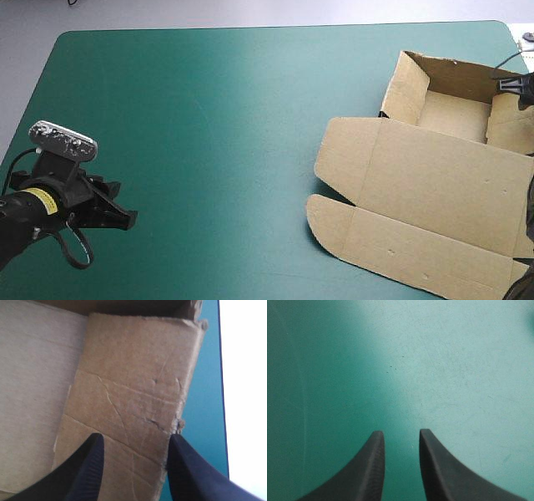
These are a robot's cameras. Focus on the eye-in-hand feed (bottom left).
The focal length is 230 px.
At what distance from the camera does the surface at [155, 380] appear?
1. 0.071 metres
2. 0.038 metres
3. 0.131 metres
3
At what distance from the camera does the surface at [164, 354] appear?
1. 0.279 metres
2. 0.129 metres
2
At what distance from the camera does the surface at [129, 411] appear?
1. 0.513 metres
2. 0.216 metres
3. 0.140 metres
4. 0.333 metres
3
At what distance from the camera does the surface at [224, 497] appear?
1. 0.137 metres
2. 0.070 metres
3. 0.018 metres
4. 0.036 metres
2
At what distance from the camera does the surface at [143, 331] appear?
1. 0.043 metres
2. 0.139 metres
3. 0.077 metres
2
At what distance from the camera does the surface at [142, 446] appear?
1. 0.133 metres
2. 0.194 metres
1
